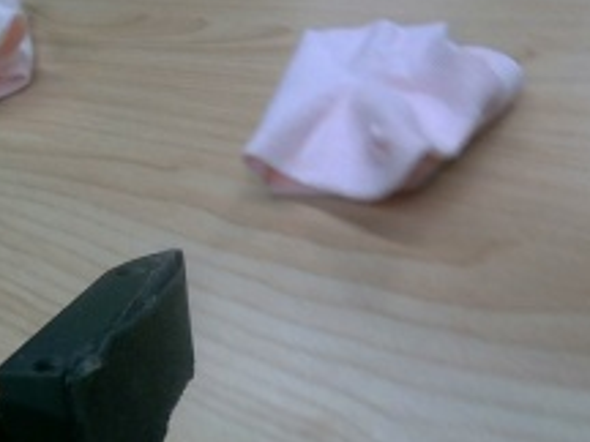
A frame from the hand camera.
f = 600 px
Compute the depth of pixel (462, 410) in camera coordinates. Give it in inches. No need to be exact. About 6 in.
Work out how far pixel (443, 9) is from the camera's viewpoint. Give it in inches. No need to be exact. About 11 in.
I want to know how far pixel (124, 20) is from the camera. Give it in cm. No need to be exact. About 34 cm.
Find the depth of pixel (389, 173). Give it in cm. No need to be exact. About 20 cm.
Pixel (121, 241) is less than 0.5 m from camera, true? Yep.
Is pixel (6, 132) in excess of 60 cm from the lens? Nope.
